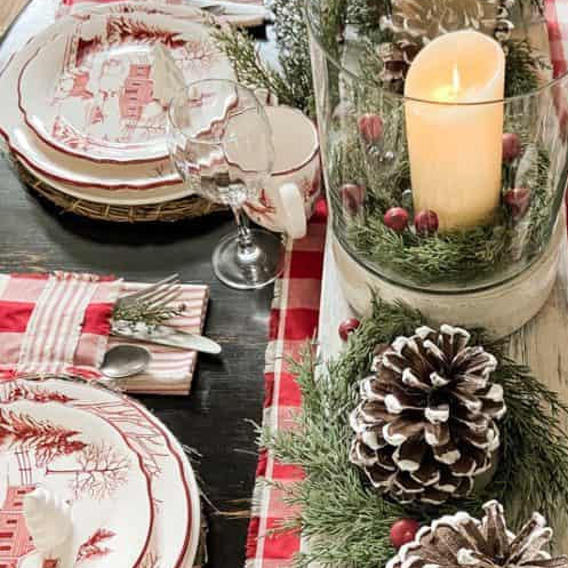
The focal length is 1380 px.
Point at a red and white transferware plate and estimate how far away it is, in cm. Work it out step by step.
Pixel: (111, 82)
Edges: (28, 122), (209, 38)
Apparent size = √((209 − 28)² + (122 − 38)²) = 200 px
Real size ≈ 18.2 cm
Distance = focal length × real size / apparent size = 1380 × 18.2 / 200 = 125.6 cm
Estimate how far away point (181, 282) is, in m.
1.151
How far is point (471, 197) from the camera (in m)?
1.015
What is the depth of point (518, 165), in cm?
104.1
